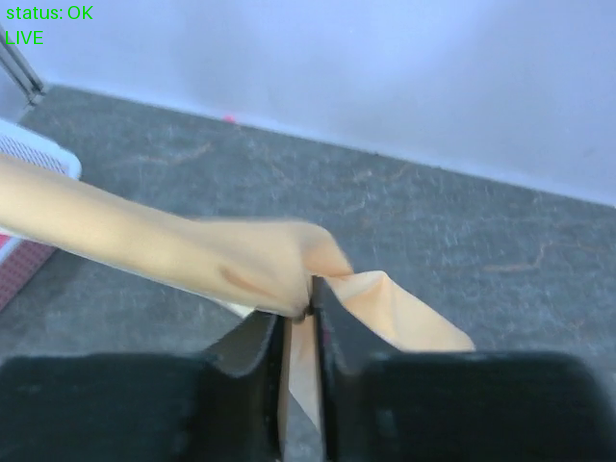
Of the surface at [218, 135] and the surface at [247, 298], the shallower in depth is the surface at [247, 298].
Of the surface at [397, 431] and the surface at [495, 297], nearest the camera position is the surface at [397, 431].
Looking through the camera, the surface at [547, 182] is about 60.5 cm away.
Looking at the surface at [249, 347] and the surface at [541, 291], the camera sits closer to the surface at [249, 347].
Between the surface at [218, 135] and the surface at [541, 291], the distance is 56.0 cm.
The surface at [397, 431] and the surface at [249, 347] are 4.9 cm apart.
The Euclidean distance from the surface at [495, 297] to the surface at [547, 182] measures 23.2 cm.
